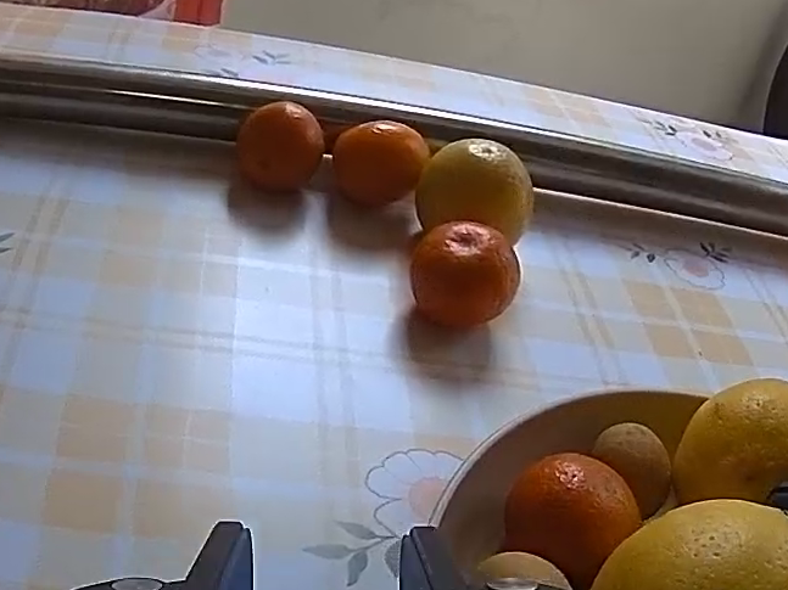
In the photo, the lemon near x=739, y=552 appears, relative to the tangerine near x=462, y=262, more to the right.
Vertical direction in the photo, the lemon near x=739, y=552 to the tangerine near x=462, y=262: up.
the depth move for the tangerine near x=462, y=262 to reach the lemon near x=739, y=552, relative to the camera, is closer
